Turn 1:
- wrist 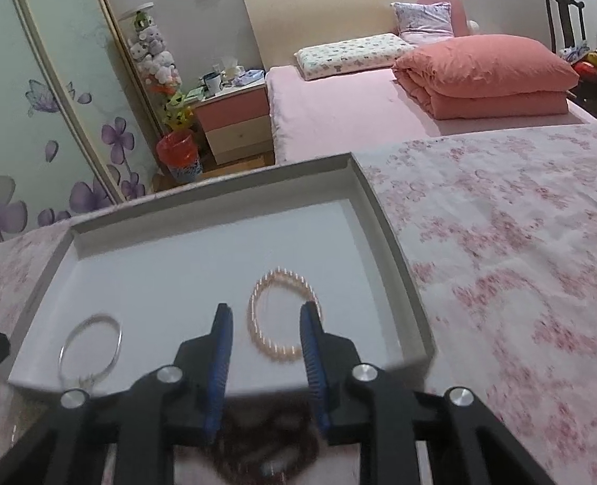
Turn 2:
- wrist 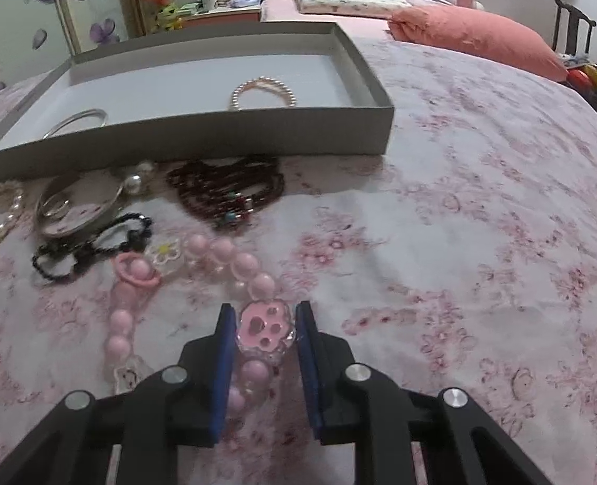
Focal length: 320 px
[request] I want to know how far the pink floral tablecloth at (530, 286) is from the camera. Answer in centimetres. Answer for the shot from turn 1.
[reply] around 18.4 cm
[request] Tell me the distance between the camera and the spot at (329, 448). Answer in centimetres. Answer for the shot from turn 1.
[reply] around 14.5 cm
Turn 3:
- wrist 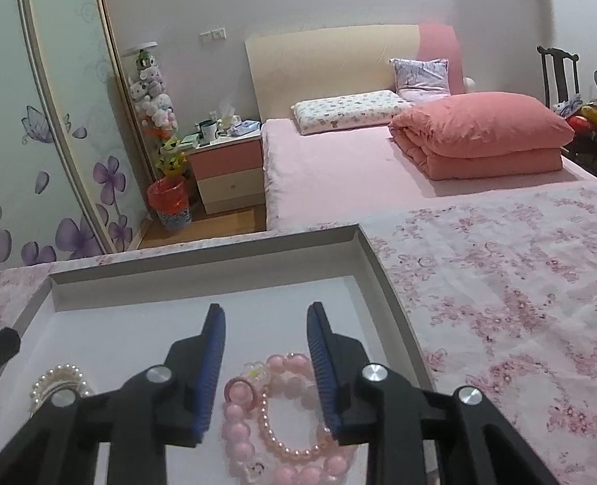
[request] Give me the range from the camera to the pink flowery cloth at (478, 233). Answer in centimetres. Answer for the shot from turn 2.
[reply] around 16.0 cm
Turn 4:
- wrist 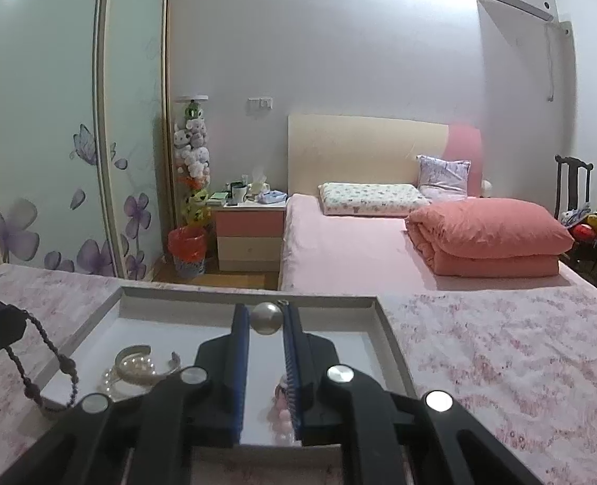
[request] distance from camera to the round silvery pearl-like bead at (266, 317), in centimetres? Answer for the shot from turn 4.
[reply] around 12.0 cm
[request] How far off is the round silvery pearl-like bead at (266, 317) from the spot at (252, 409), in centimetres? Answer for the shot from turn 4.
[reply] around 17.7 cm
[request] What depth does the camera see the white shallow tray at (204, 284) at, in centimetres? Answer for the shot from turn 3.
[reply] around 27.8 cm
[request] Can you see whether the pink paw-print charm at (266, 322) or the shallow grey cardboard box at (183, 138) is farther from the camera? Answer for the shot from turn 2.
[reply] the shallow grey cardboard box
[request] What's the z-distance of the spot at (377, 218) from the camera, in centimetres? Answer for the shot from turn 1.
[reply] around 23.7 cm
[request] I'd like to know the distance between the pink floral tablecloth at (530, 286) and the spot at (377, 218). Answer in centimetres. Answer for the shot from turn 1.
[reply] around 12.8 cm
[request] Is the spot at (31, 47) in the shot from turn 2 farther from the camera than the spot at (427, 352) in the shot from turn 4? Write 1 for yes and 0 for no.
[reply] 1
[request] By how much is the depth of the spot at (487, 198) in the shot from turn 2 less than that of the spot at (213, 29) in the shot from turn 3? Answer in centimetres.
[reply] 153.3 cm
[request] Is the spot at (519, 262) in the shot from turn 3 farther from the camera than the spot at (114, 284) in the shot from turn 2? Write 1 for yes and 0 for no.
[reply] 1
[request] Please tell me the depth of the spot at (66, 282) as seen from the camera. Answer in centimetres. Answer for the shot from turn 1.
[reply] around 28.7 cm
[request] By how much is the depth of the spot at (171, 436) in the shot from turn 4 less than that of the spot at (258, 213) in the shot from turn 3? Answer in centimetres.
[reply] 189.4 cm
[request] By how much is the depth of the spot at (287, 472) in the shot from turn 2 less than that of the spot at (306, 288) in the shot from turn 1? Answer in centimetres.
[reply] 13.1 cm
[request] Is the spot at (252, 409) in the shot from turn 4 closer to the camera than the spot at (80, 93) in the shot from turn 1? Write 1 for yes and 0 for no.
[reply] 1
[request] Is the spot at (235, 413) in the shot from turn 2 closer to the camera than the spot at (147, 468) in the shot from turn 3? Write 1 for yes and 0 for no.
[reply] 0
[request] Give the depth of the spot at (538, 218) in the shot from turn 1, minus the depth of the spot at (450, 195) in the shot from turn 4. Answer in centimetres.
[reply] -177.6 cm
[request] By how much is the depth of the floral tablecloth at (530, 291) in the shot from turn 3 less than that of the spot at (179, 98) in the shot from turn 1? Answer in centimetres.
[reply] 162.5 cm
